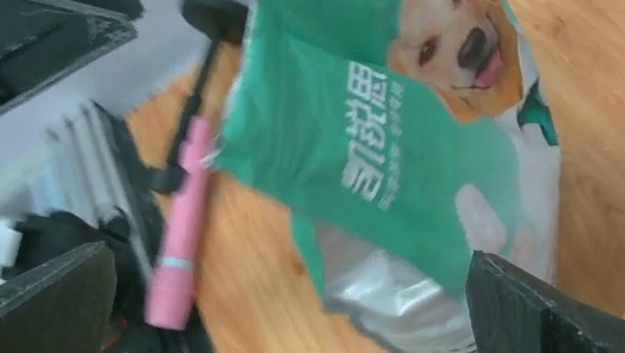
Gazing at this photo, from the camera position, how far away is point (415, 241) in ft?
0.832

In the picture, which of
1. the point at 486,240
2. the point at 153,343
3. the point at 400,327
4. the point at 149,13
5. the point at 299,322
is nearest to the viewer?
the point at 486,240

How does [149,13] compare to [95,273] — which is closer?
[95,273]

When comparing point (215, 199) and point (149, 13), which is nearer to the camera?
point (215, 199)

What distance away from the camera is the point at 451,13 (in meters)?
0.293

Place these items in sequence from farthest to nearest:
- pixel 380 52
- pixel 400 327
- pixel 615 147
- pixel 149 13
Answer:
1. pixel 149 13
2. pixel 615 147
3. pixel 400 327
4. pixel 380 52

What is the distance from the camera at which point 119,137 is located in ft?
2.676

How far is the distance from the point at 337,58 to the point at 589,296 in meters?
0.342

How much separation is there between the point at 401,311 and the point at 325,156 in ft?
0.350

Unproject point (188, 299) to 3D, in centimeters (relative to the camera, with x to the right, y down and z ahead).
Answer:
(-12.8, 12.7, 61.7)

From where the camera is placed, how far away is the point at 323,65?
0.248 m

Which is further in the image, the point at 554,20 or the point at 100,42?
the point at 554,20

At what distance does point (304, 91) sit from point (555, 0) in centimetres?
47.9

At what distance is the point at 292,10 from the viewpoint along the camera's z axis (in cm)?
24.1

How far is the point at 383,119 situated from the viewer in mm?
258

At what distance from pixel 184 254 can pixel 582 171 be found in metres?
0.394

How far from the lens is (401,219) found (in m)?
0.252

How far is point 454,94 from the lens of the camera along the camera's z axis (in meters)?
0.291

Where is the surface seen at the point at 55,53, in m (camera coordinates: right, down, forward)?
(-0.130, -0.062, 0.304)

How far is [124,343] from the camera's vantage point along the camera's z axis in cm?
62.6

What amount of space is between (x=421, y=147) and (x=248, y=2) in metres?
0.628

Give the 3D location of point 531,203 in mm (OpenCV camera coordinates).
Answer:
(123, 15, 335)

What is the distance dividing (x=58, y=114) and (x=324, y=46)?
0.694 meters
